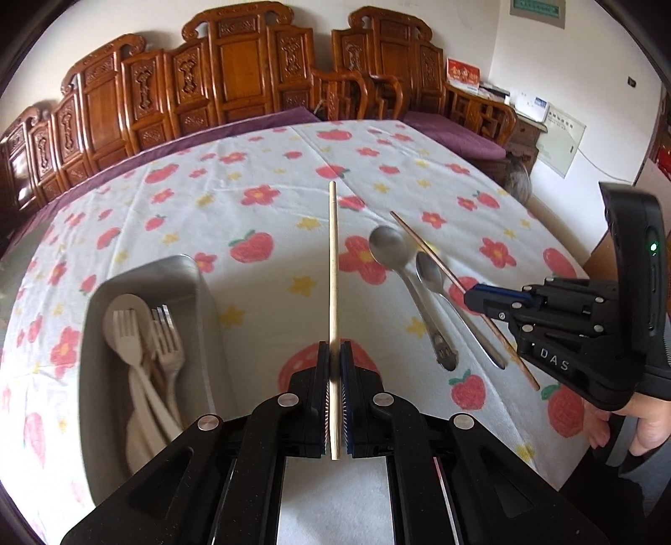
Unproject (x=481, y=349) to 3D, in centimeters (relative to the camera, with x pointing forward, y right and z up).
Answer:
(20.5, 13.4, -5.9)

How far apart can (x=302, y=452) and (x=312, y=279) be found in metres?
0.19

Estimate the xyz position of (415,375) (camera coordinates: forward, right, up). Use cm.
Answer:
(19.0, 6.4, -7.2)

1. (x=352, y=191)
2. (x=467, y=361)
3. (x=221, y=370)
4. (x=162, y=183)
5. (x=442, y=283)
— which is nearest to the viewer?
(x=221, y=370)

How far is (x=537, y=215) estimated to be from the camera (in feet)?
4.38

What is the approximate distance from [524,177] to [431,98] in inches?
31.63

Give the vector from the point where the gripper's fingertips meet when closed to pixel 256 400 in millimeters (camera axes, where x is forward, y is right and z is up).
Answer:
(43, -59, -51)

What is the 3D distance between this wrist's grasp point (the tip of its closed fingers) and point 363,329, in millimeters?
89

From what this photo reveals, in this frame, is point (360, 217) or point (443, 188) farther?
point (443, 188)

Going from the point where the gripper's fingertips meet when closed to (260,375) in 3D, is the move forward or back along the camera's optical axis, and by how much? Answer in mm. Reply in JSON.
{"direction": "forward", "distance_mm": 55}

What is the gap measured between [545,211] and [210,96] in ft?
6.79

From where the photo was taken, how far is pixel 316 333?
0.694ft

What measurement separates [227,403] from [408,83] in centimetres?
158.6

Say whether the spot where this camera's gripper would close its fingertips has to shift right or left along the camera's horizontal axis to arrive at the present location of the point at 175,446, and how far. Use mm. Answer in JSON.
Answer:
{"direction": "left", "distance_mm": 44}

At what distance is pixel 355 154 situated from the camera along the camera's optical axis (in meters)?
0.43

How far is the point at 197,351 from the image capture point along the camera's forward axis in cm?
19.1

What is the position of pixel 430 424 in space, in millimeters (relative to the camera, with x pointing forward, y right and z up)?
(70, 31, -45)

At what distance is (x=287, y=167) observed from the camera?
0.39m

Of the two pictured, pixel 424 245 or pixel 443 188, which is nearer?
pixel 424 245

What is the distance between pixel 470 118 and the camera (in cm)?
103.9

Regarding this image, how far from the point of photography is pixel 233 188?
0.35 metres

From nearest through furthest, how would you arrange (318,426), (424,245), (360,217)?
(318,426) < (424,245) < (360,217)

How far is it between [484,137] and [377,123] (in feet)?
2.83

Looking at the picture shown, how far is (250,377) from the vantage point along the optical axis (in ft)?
0.60

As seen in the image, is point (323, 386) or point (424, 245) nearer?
point (323, 386)

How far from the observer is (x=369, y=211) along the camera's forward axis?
0.32 meters

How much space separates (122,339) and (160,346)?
0.123ft
